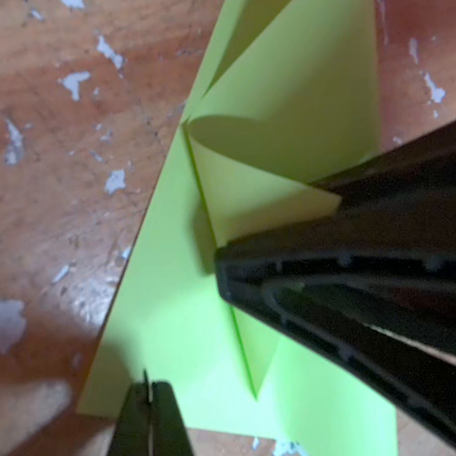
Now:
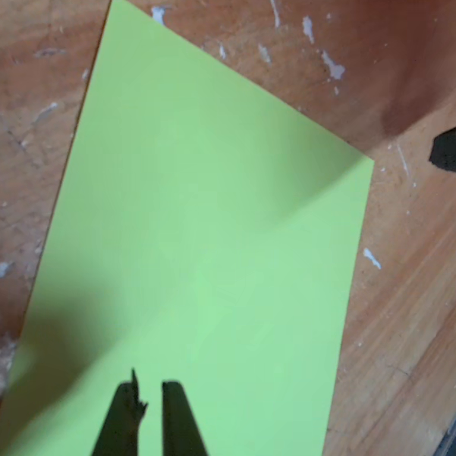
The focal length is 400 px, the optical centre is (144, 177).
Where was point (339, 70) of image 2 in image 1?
[440, 93]
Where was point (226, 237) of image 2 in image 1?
hidden
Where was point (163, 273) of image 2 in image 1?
hidden
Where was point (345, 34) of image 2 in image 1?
[448, 57]
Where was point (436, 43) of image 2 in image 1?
out of view
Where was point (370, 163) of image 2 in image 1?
out of view
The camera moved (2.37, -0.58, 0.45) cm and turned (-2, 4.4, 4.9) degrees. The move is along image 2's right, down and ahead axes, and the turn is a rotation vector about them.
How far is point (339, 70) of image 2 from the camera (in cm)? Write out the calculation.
Same point in image 1: (440, 93)
Lens distortion: small, but non-square pixels can throw off triangulation
Depth by eye ≈ 16.8 cm
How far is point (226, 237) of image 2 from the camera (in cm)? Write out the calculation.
Same point in image 1: hidden, so can't triangulate
Depth by eye ≈ 13.5 cm
